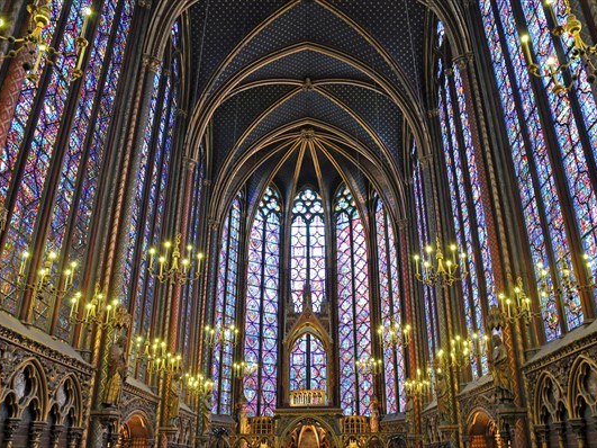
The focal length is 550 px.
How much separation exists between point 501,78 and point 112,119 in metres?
11.3

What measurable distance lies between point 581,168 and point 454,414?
34.1ft

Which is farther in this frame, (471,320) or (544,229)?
(471,320)

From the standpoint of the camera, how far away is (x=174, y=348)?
19903mm

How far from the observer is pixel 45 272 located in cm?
935

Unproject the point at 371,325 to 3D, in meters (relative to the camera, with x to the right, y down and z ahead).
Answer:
(4.07, 5.67, 30.66)

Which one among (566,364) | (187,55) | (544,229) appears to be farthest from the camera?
(187,55)

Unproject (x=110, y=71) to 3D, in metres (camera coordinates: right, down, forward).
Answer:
(-5.45, -4.42, 16.12)

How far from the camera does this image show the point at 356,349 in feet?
100

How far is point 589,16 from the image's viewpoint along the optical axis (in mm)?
10000

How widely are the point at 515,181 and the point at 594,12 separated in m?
5.76

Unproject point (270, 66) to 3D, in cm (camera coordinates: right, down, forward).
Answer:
(-133, -743, 2616)

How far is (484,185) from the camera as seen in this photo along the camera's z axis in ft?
50.7

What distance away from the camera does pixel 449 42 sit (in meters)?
19.9

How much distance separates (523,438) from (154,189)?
13879 millimetres

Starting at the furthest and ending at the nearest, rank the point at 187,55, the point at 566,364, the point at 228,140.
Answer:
the point at 228,140
the point at 187,55
the point at 566,364

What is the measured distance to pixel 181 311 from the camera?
22.5m

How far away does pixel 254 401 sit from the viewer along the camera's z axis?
29504 mm

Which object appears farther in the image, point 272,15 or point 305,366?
point 305,366

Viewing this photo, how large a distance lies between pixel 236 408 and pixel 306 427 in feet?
12.5

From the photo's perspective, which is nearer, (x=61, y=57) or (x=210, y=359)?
(x=61, y=57)

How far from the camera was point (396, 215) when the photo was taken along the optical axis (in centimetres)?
2928

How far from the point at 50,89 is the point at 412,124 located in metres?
15.5
